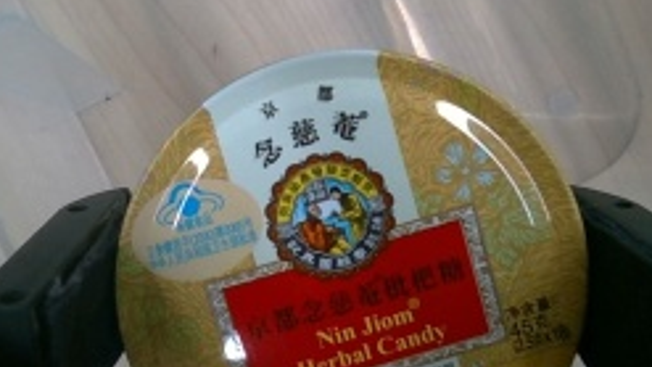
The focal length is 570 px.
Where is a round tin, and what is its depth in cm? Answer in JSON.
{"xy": [352, 249], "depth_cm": 8.0}
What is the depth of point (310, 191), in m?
0.079
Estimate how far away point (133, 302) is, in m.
0.081
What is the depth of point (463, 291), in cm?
8.0
